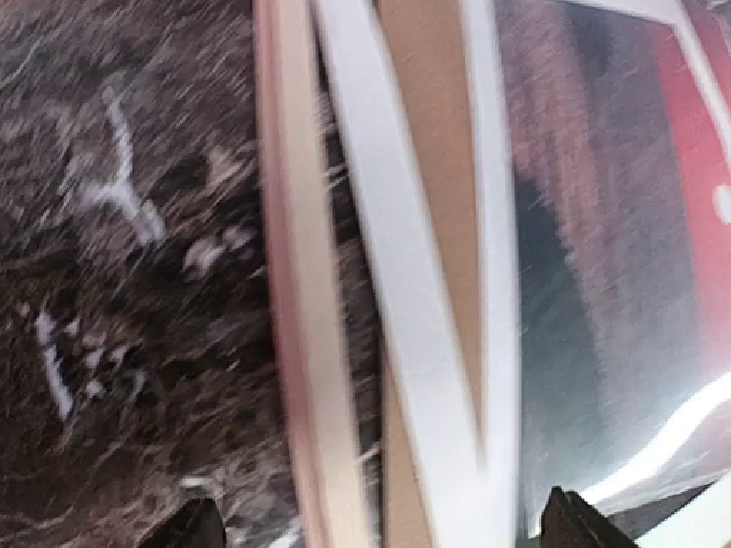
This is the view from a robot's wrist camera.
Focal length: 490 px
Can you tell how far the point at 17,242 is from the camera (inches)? About 6.0 inches from the camera.
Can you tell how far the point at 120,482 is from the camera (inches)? About 5.9 inches from the camera.
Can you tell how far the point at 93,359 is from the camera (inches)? About 6.1 inches from the camera.
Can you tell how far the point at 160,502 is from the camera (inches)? About 6.1 inches from the camera.
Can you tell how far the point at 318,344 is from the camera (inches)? About 6.6 inches from the camera.
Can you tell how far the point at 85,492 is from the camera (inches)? About 5.8 inches from the camera.
